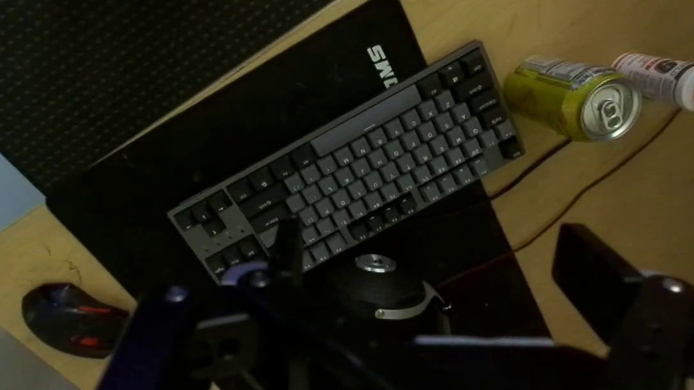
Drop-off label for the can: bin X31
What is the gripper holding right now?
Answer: Nothing that can be clearly seen.
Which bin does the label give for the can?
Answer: The label gives bin X31 for the can.
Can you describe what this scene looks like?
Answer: A dark keyboard lies at an angle on a black mat on a light wooden desk, with a mouse to the lower left and a yellow-green can and a white and red container to the upper right. Cables run across the right side of the desk, and dark gripper parts show along the bottom, near a rounded black object.
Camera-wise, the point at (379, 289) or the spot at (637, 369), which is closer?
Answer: The spot at (637, 369).
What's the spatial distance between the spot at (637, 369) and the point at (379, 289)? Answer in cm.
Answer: Around 38.3 centimeters.
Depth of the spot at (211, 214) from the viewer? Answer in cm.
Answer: Around 47.3 centimeters.
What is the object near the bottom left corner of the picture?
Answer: A black and red computer mouse.
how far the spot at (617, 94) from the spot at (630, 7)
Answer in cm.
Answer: Around 16.7 centimeters.
